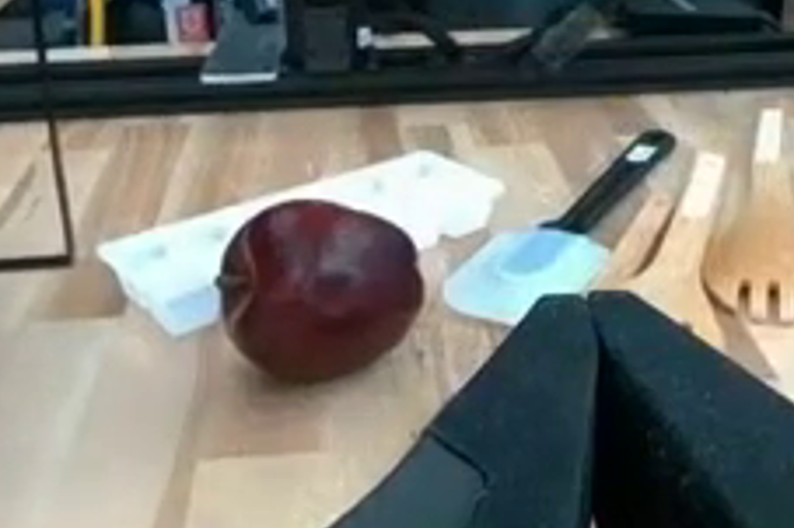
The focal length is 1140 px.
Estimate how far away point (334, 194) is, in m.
0.584
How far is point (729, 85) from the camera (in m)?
0.785
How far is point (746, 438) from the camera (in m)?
0.072
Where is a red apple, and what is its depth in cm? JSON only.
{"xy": [323, 291], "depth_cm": 42.6}
